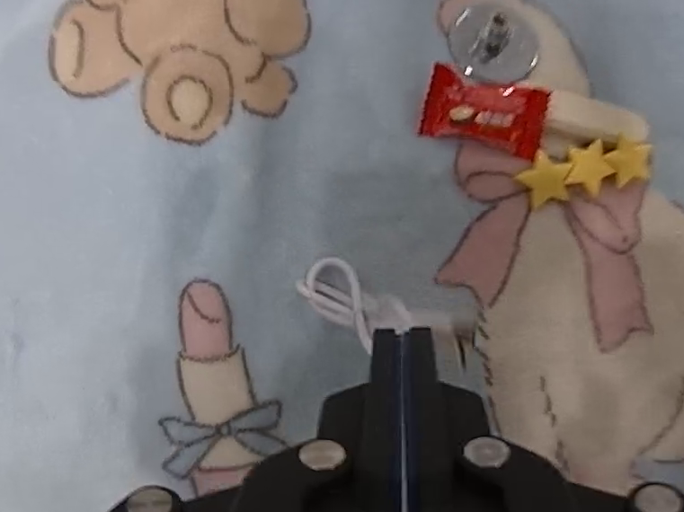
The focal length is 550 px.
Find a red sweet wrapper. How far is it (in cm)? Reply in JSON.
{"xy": [494, 115], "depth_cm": 20.3}
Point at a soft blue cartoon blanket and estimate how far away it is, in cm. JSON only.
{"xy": [185, 94], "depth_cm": 19.9}
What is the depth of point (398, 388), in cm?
10.4
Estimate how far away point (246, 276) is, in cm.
19.2
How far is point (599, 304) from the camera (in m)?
0.210
